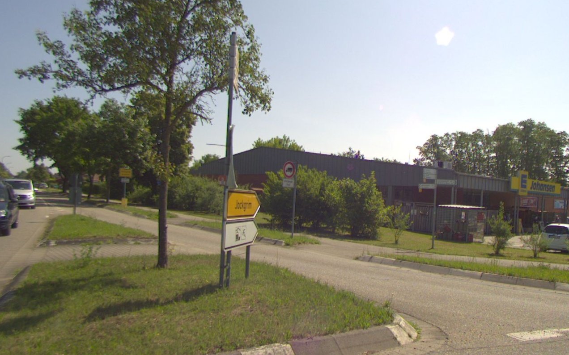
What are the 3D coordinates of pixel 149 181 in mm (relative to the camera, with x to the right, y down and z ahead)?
(-13966, 445, 48066)

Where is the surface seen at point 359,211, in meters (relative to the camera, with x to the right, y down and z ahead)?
(3.76, 1.63, 21.65)

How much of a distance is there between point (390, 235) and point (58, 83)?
61.8 ft

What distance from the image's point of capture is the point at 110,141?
38.0 meters

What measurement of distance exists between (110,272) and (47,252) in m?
4.57

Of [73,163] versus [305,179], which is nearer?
[305,179]

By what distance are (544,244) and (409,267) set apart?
1403 centimetres

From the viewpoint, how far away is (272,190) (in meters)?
26.6

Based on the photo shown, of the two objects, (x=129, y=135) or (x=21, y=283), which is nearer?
(x=21, y=283)

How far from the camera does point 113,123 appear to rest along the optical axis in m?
39.9

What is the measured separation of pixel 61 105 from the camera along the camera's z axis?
68332 millimetres

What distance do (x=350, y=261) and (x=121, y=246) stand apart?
5.99 m

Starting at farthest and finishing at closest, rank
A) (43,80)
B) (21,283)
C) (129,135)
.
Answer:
(129,135) → (43,80) → (21,283)

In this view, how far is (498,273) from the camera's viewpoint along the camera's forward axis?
974 centimetres

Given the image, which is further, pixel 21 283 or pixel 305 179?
pixel 305 179

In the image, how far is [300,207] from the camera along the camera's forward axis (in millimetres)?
24322

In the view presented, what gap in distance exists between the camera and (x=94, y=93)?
7640mm

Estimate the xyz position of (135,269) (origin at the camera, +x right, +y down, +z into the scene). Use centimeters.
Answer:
(-239, 144, 739)

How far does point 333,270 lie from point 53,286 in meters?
5.36

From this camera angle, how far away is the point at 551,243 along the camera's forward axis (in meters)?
20.8

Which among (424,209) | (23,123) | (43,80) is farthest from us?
(23,123)

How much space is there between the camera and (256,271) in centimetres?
760

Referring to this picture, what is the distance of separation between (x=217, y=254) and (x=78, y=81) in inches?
162
